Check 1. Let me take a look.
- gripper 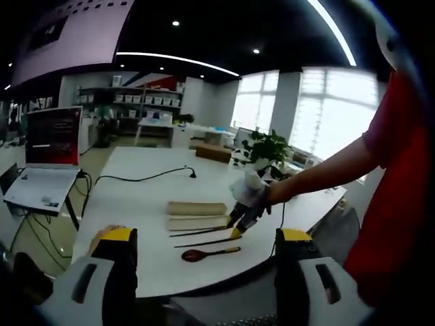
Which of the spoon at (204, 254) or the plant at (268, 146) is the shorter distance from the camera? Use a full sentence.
Comparing how far the spoon at (204, 254) and the plant at (268, 146) are from the camera, the nearer is the spoon.
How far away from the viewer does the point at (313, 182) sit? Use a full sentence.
From the viewpoint of this photo, the point at (313, 182) is 0.9 ft away.
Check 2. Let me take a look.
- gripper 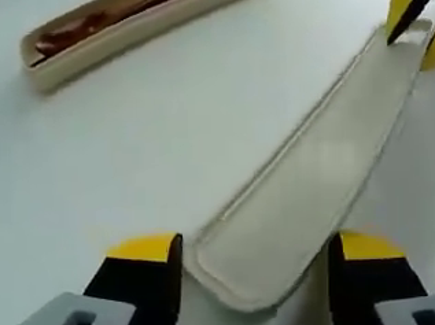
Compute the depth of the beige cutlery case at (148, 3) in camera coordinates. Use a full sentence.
In this image, the depth of the beige cutlery case at (148, 3) is roughly 0.6 ft.
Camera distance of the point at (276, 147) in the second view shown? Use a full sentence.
The distance between the lens and the point at (276, 147) in the second view shown is 0.5 ft.
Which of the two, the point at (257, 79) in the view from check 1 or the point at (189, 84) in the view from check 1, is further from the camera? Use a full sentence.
Given the point at (257, 79) in the view from check 1 and the point at (189, 84) in the view from check 1, the farther one from the lens is the point at (189, 84) in the view from check 1.
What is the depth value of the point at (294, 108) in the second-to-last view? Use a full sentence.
Looking through the camera, the point at (294, 108) in the second-to-last view is about 8.2 ft away.
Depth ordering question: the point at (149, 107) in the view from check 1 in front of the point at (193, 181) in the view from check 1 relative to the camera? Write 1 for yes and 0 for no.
0
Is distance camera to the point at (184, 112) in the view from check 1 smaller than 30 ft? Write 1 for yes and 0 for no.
1
